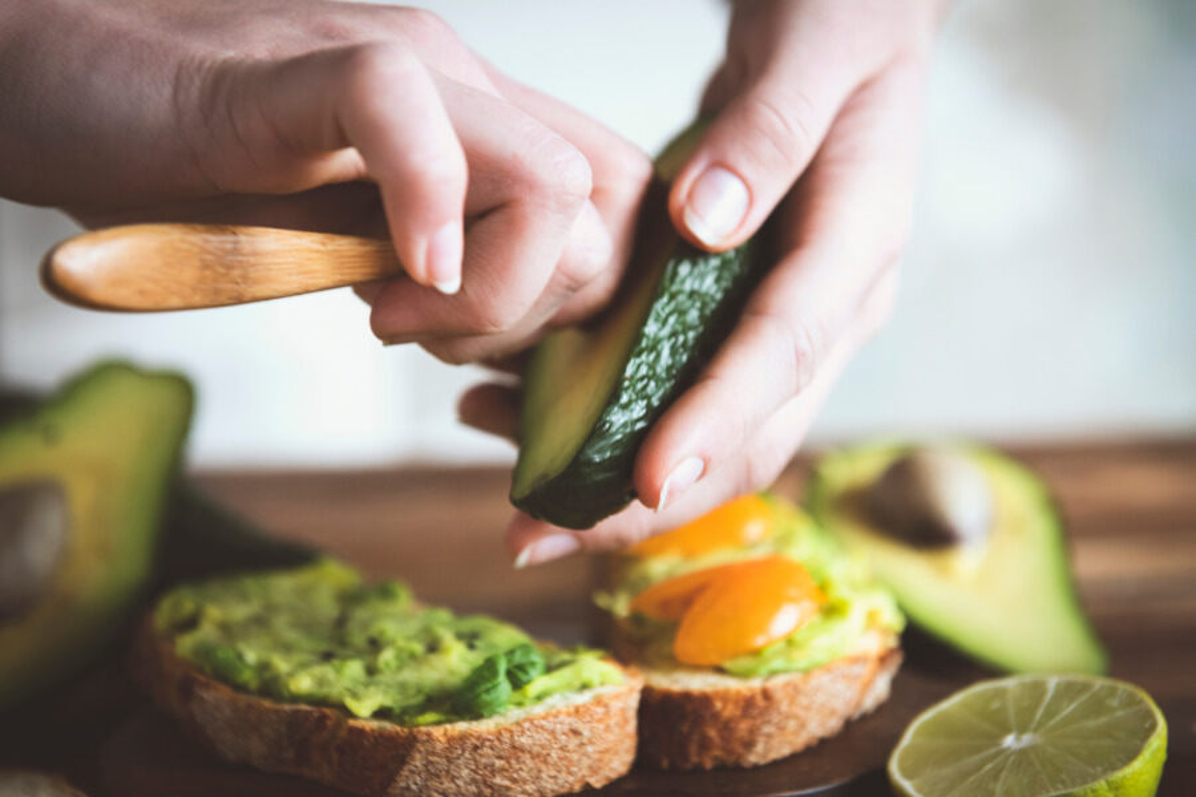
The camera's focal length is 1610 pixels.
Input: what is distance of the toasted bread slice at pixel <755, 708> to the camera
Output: Somewhere near 40.7 centimeters.
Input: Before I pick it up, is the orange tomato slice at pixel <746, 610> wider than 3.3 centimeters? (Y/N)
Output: N
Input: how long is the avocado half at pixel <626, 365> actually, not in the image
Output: Roughly 10.1 centimeters at its longest.
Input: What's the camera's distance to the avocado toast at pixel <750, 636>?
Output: Somewhere near 41.2 centimeters.
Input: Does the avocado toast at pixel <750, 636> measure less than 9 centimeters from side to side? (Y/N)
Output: Y
